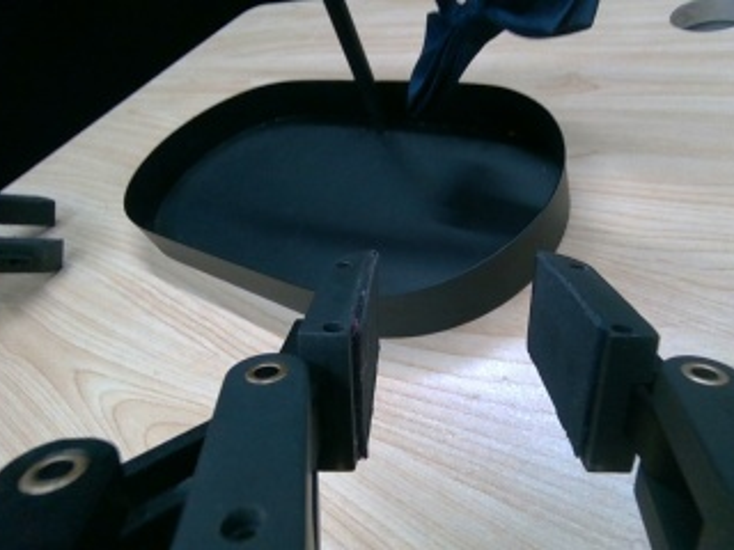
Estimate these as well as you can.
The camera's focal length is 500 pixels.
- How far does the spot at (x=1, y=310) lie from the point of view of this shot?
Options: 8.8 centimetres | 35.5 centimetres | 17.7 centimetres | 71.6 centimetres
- 35.5 centimetres
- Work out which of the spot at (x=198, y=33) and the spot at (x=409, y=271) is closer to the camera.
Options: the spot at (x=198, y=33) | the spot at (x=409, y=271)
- the spot at (x=409, y=271)
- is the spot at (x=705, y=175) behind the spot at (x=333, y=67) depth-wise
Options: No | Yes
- No
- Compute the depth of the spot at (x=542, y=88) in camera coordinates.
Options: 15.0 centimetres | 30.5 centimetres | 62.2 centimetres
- 30.5 centimetres
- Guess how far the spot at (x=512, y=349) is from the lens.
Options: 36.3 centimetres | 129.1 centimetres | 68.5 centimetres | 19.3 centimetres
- 19.3 centimetres
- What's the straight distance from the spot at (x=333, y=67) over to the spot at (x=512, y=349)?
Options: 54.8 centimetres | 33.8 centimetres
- 33.8 centimetres
